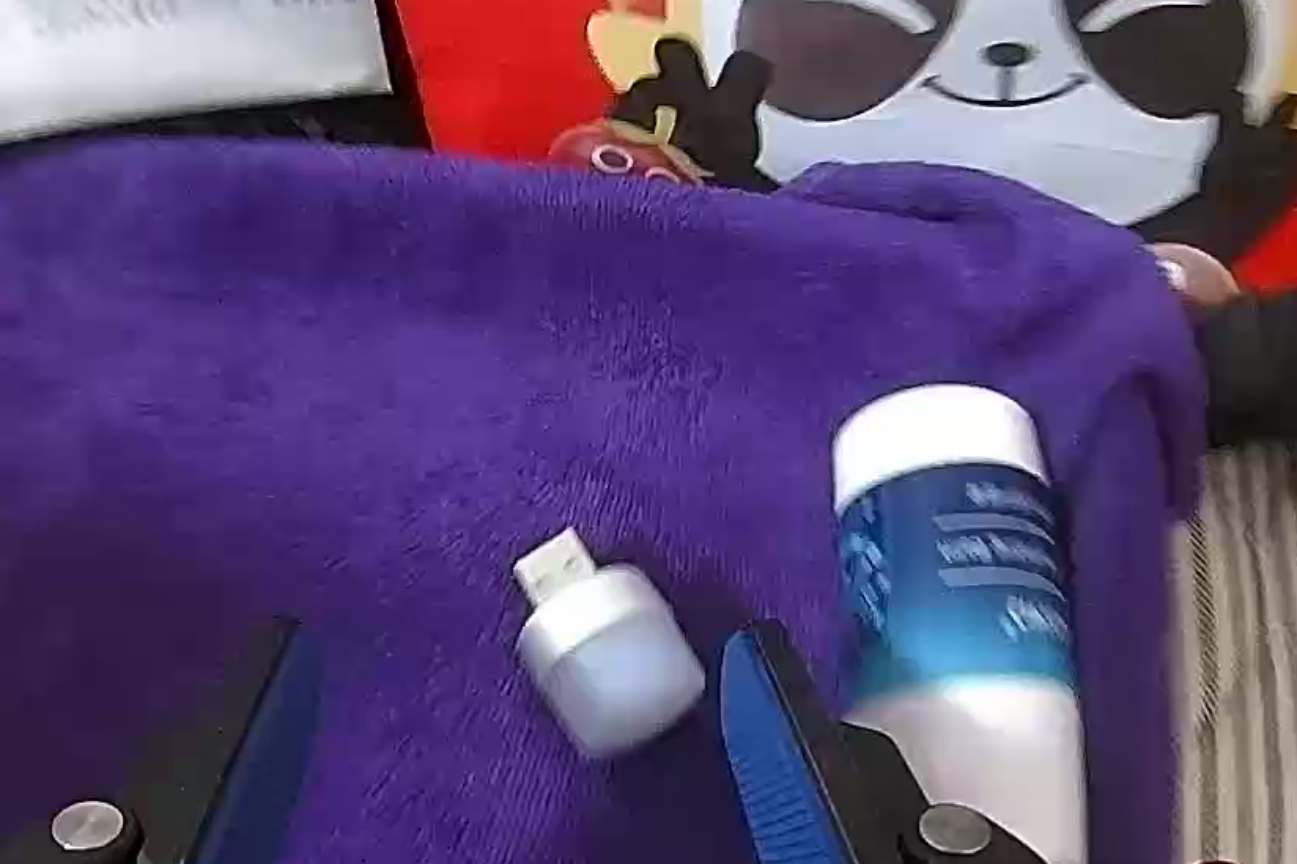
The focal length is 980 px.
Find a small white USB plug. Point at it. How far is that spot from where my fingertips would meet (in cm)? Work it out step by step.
Where the fingertips would meet: pixel (528, 664), depth ≈ 12.9 cm
Small white USB plug: pixel (605, 639), depth ≈ 13.8 cm
Forward = object depth − fingertip depth = 13.8 − 12.9 = 0.9 cm
Right of the fingertips ≈ 1.1 cm
Down from the fingertips ≈ -0.1 cm
Straight-line distance = √(forward² + right² + down²) = √(0.9² + 1.1² + (-0.1)²) = 1.4 cm
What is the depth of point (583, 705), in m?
0.14
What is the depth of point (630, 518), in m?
0.17
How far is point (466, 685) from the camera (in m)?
0.16
